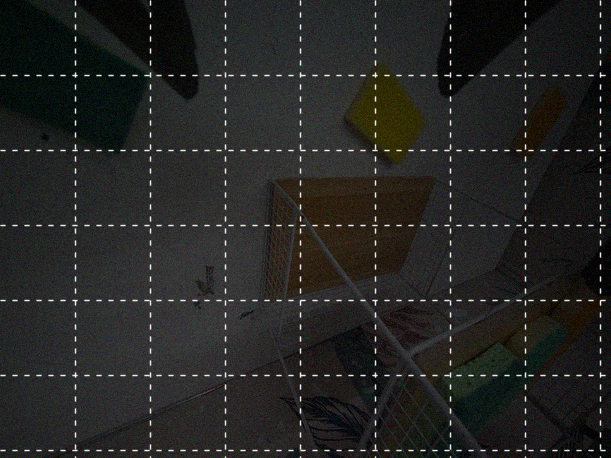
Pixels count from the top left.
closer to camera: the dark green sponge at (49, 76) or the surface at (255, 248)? the dark green sponge at (49, 76)
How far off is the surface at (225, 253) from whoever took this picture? about 13.6 inches
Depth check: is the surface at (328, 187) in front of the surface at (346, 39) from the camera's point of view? nope
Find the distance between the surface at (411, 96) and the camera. about 14.0 inches
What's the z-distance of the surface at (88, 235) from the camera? about 10.6 inches
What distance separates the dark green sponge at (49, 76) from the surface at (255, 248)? about 9.4 inches
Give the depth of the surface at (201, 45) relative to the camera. about 9.3 inches
